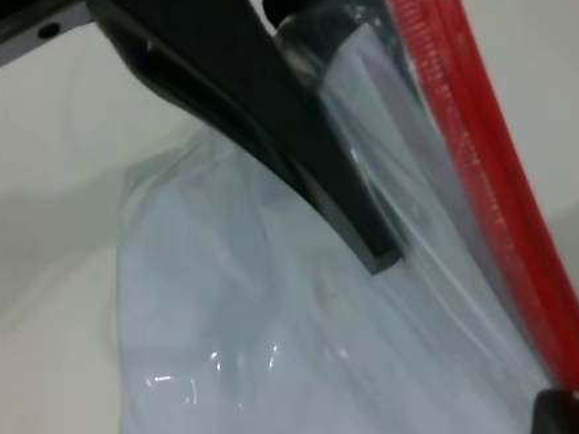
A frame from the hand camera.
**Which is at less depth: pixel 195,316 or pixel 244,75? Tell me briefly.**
Pixel 244,75 is nearer the lens.

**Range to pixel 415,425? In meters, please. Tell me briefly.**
Around 0.261 m.

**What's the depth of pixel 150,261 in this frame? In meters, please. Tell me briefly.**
0.365 m.

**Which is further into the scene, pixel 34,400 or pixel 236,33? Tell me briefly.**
Probably pixel 34,400.

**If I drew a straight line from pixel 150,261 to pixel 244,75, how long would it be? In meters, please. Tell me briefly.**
approx 0.225 m

